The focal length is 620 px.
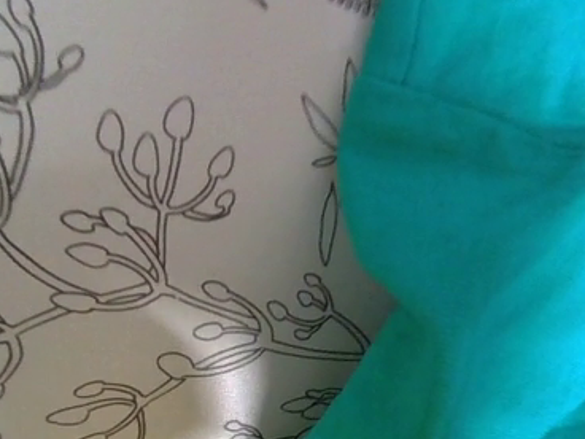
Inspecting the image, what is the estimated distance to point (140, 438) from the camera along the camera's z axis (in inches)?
3.92

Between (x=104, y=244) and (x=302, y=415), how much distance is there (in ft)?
0.149

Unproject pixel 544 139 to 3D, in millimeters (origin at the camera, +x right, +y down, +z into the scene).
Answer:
(43, -14, 103)

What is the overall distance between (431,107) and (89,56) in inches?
1.99

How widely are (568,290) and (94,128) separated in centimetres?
7.8

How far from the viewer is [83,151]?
8.9cm

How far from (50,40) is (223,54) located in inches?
0.88

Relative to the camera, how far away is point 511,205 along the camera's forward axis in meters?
0.099

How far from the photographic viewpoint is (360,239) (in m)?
0.102

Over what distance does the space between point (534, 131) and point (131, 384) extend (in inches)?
3.06

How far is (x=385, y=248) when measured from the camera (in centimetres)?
10.0

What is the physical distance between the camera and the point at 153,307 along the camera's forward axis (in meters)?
0.096

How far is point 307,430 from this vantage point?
110 mm

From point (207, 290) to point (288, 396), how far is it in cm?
2.5

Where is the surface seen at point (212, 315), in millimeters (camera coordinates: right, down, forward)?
(-12, 15, 100)

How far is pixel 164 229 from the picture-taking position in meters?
0.095

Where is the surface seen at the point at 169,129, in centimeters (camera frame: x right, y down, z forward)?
(-1.7, -1.3, 9.2)

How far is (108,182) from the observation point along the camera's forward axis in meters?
0.091
